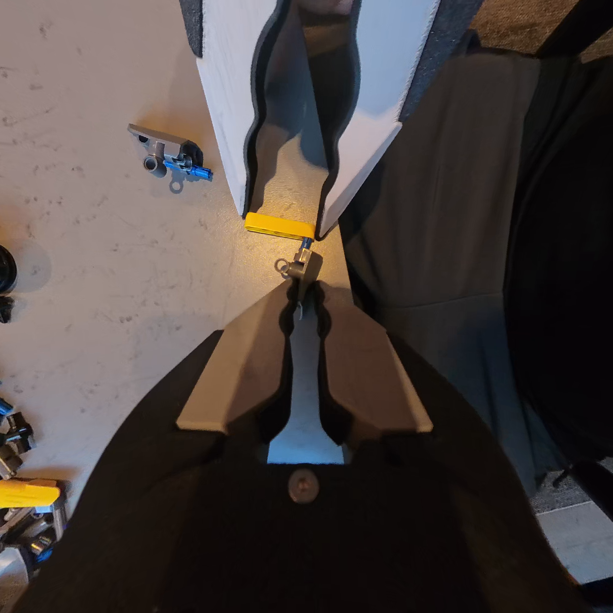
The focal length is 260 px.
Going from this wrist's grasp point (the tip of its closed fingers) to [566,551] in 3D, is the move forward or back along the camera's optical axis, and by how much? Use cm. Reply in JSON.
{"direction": "forward", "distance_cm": 82.1}

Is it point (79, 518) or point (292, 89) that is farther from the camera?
point (292, 89)

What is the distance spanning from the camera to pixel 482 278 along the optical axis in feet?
0.76

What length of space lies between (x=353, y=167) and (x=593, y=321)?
0.689ft

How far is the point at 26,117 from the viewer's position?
0.14m

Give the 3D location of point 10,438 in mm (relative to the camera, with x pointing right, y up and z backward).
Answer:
(-174, -78, -151)

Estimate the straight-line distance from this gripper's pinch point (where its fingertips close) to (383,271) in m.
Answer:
0.12

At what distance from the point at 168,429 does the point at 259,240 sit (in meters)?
0.11

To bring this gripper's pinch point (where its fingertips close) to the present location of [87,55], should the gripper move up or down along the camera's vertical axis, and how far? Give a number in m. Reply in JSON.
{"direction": "up", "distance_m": 0.119}

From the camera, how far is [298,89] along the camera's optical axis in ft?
0.47

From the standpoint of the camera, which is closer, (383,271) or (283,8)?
(283,8)

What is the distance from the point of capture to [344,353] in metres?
0.09

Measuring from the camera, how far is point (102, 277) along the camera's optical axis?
151 millimetres

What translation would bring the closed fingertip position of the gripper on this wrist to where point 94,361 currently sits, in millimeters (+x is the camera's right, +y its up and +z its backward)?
(-128, -48, -3)

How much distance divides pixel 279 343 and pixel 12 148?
18.9cm

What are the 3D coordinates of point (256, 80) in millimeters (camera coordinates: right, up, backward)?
(-19, 87, -100)

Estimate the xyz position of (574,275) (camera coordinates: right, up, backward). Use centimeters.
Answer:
(19.8, 2.3, -19.0)

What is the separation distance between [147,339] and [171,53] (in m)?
0.16

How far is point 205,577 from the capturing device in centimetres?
4.0

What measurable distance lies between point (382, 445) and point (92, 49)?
0.23 m

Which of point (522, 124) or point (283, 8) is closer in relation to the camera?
point (283, 8)

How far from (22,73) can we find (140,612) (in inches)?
9.20

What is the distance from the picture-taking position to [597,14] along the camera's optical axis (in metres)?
0.26

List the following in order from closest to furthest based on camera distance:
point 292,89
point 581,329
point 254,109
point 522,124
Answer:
point 254,109
point 292,89
point 581,329
point 522,124

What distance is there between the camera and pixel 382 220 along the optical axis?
24.0 cm

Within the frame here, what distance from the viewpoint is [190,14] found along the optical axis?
0.09 metres

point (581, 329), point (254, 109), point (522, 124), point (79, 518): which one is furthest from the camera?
point (522, 124)
